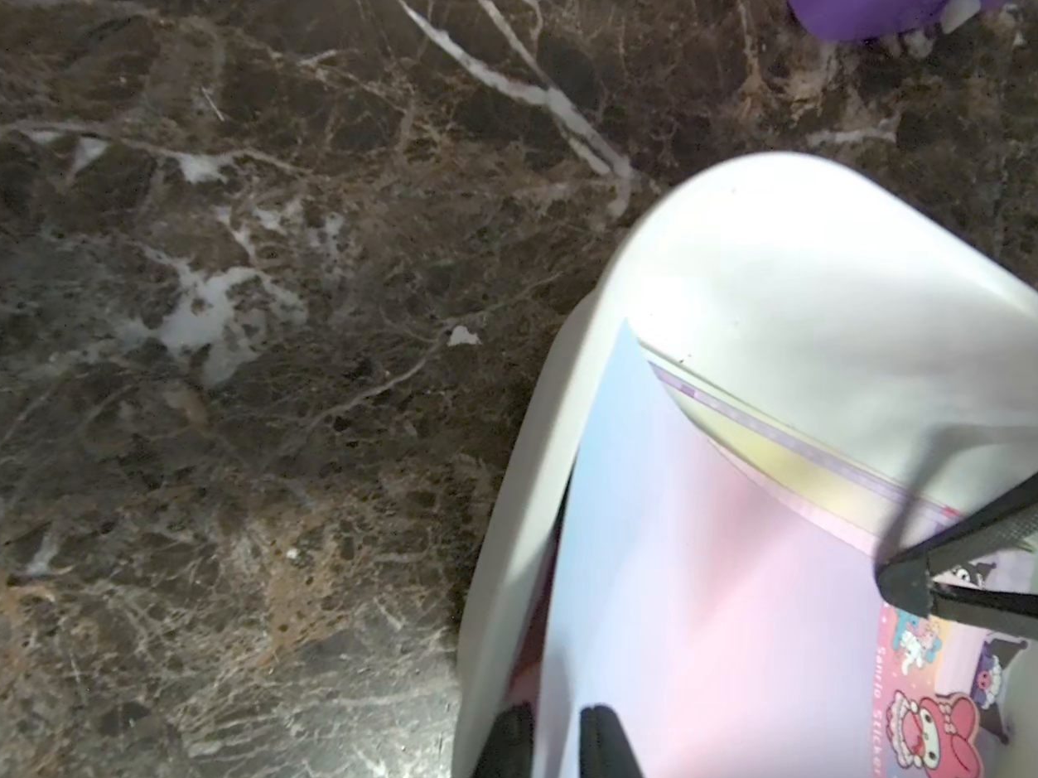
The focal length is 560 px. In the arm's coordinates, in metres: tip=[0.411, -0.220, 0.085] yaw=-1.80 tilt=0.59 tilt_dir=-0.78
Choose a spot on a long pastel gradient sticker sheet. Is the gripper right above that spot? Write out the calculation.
Long pastel gradient sticker sheet: at (785, 717)
Spot straight below the gripper: (468, 610)
Offset right in the picture ≈ 0.104 m
Offset up in the picture ≈ -0.040 m
Picture right, in the arm's axes = (cos(yaw), sin(yaw)) = (cos(-1.80), sin(-1.80)) = (-0.227, -0.974)
Picture up, in the arm's axes = (-sin(yaw), cos(yaw)) = (0.974, -0.227)
Move = offset right × picture right + offset up × picture up = 0.104 × (-0.227, -0.974) + (-0.040) × (0.974, -0.227) = (-0.063, -0.092) m
Goal = tip + move = (0.411, -0.220) + (-0.063, -0.092) = (0.348, -0.312) m
Length of the move = √((-0.063)² + (-0.092)²) = 0.112 m
Lined up (within 0.02 m)? 0.112 ≥ 0.02, so no
